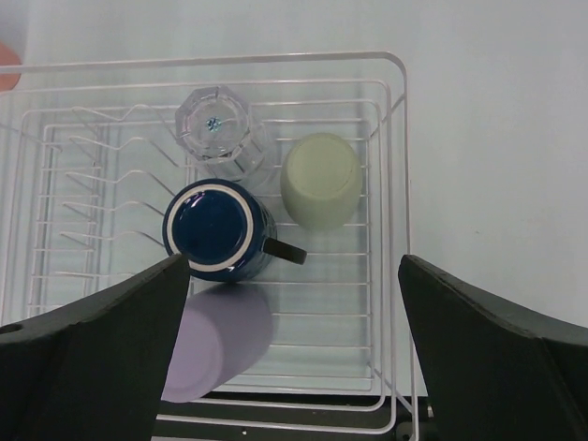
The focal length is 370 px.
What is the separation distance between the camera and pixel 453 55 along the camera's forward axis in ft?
1.299

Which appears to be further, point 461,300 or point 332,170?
point 332,170

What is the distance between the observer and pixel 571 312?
35.3 centimetres

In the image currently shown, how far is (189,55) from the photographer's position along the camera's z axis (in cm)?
42.8

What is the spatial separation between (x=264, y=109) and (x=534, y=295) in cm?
34.1

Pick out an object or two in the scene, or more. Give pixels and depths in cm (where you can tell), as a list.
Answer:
- dish rack (395,183): 38.7 cm
- clear cup (214,123)

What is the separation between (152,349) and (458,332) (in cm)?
9.1

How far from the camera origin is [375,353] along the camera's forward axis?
369mm

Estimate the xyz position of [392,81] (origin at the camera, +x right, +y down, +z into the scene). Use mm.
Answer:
(108, -152, 400)

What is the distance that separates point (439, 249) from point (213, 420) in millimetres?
290

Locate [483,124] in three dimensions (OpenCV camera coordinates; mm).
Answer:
(201, -101, 384)

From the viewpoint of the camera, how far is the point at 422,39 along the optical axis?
1.318ft

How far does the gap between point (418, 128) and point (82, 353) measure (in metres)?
0.381

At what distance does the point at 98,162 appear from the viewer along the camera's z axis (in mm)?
424

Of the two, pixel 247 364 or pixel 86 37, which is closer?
pixel 247 364

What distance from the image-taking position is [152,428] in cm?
11.5

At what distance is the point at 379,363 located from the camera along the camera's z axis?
0.366 meters

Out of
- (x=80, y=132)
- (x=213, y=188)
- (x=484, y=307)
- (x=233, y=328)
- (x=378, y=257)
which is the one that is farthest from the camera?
(x=80, y=132)
